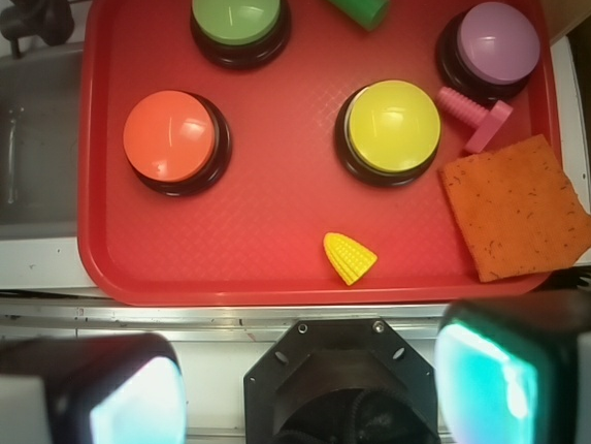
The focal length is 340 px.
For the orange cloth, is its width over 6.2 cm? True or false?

True.

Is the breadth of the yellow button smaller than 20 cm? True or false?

True.

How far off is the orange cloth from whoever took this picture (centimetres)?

Around 26.2 cm.

